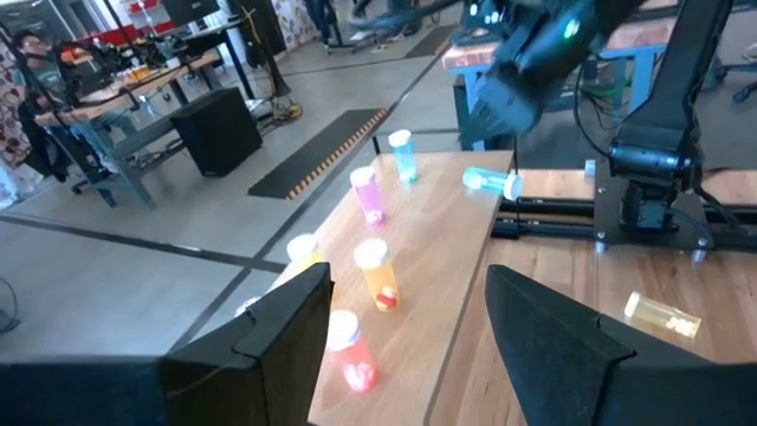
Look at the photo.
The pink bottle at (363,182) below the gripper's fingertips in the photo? No
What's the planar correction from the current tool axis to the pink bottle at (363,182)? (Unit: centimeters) Left: 3.0 centimeters; down: 5.1 centimeters
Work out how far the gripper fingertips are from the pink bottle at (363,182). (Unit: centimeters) 30.5 centimeters
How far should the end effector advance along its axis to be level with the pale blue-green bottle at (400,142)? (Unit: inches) 14.6 inches
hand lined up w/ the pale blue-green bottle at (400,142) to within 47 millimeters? Yes
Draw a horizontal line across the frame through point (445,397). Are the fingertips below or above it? Above
